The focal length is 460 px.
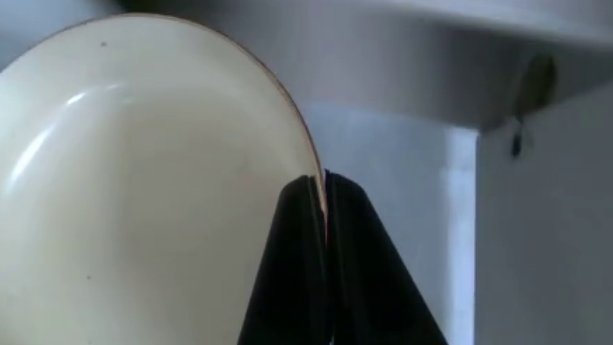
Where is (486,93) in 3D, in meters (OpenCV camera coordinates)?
(0.235, -0.103, 0.618)

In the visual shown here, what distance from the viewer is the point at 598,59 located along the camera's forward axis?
399mm

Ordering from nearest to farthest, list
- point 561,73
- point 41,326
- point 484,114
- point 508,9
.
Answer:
point 41,326 → point 508,9 → point 561,73 → point 484,114

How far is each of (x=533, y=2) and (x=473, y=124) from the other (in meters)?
0.330

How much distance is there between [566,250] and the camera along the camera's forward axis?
40.2 cm

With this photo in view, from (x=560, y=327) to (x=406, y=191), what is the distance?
333 millimetres

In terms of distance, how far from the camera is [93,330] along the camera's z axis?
167 millimetres

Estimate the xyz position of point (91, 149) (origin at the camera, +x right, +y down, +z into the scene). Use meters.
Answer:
(-0.087, -0.009, 0.183)

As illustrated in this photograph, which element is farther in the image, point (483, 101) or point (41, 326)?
point (483, 101)

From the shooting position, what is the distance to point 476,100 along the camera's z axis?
0.622m

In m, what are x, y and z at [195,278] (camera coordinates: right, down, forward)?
(-0.041, 0.039, 0.166)

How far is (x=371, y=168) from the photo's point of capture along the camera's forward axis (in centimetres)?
71.2

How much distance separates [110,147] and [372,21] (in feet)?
1.715

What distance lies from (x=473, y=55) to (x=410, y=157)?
0.171 m

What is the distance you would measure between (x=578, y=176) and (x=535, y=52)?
0.174 m

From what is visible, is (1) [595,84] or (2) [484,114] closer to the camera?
(1) [595,84]

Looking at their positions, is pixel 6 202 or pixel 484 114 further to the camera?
pixel 484 114

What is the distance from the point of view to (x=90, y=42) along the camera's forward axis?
173mm

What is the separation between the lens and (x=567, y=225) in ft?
1.330

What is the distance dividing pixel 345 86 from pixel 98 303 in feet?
1.714

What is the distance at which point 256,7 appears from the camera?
0.642 meters

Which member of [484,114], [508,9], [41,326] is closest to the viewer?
[41,326]

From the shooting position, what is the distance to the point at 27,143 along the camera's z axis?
18.0 cm
